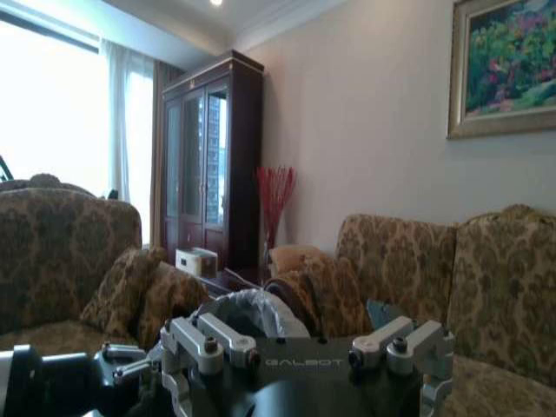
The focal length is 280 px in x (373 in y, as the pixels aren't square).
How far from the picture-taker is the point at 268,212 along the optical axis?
8.909 ft

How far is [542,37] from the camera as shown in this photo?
1562mm

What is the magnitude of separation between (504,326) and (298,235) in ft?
5.40

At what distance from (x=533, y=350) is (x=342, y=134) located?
163.1cm

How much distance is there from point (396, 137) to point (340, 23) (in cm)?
96.6

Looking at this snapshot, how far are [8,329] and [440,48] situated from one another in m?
2.81

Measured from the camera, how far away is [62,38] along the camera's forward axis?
338.5cm

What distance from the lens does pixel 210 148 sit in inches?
121.96

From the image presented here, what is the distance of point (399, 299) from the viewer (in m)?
1.71

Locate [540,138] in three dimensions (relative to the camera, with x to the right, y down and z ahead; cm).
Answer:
(146.0, -31.3, 157.7)

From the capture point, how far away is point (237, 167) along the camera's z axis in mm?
2868

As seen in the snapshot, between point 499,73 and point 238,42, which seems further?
point 238,42

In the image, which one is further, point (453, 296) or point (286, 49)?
point (286, 49)

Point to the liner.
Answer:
(256, 310)

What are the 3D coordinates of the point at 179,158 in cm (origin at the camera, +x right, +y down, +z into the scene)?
(-128.1, -51.5, 355.8)

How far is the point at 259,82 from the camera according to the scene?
3.05 meters

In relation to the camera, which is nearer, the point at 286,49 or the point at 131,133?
the point at 286,49

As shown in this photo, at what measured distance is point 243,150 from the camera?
9.569 feet
